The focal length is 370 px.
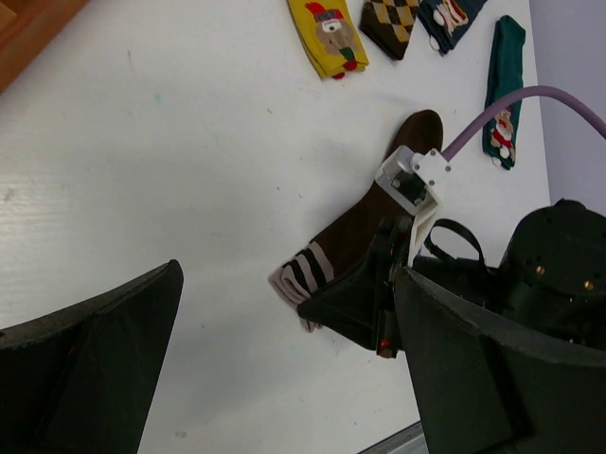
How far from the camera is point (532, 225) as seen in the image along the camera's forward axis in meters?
0.208

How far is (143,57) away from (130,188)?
10.8 centimetres

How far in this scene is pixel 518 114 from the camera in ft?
2.034

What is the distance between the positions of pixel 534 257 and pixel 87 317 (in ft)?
0.688

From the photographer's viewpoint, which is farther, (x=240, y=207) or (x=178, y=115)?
(x=240, y=207)

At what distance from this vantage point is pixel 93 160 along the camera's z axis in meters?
0.270

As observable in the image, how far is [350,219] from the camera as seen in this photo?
40.0 centimetres

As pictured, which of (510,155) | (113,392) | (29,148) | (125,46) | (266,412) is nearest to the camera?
(113,392)

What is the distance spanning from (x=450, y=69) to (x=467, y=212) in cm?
21.0

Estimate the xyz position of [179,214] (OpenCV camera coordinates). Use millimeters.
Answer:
(-100, -12, 303)

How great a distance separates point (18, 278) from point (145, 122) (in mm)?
142

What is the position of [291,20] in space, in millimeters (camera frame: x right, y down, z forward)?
(-11, -216, 380)

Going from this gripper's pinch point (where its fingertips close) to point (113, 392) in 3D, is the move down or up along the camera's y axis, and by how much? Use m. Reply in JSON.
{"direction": "down", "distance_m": 0.026}

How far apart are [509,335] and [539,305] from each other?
0.533 feet

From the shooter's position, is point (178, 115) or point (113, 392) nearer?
point (113, 392)

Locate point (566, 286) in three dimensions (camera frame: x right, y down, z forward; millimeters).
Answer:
(137, 29, 189)

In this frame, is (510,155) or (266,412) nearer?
(266,412)

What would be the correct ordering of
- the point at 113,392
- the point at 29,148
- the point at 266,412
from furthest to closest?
the point at 266,412 → the point at 29,148 → the point at 113,392

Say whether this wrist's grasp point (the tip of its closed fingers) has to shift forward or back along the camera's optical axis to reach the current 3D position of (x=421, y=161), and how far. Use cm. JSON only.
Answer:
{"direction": "forward", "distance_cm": 9.6}

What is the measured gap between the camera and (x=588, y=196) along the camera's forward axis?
26.49 inches

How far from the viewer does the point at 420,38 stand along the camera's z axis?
19.79 inches

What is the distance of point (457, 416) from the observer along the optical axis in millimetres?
89

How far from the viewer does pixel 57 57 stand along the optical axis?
0.261m

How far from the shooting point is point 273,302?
0.347m

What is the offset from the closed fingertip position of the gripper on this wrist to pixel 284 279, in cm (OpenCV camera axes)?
(-1.0, 2.9, 19.6)

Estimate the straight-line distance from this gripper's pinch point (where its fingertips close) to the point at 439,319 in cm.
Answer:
6.6

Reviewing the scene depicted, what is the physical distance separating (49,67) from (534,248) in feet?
1.098
